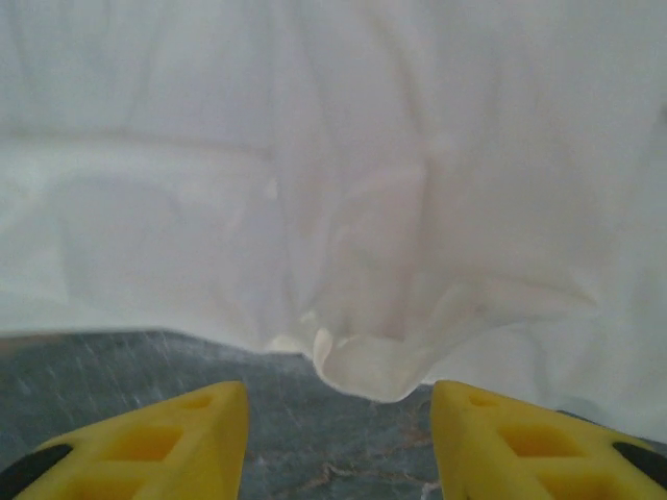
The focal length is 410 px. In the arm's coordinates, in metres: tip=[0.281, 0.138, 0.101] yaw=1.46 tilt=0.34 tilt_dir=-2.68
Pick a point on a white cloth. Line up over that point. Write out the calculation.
White cloth: pixel (401, 192)
Where the gripper would land: (376, 294)
Error right in the image ≈ 0.009 m
Error up in the image ≈ 0.044 m
Image right, in the arm's axes = (cos(yaw), sin(yaw)) = (cos(1.46), sin(1.46)) = (0.111, 0.994)
Image up, in the arm's axes = (-sin(yaw), cos(yaw)) = (-0.994, 0.111)
Move = error right * image right + error up * image up = 0.009 * (0.111, 0.994) + 0.044 * (-0.994, 0.111) = (-0.043, 0.014) m
Goal = tip + move = (0.281, 0.138) + (-0.043, 0.014) = (0.238, 0.152) m
Distance to move = sqrt((-0.043)^2 + 0.014^2) = 0.045 m
Lined up before the move (within 0.02 m)? 0.045 >= 0.02, so no
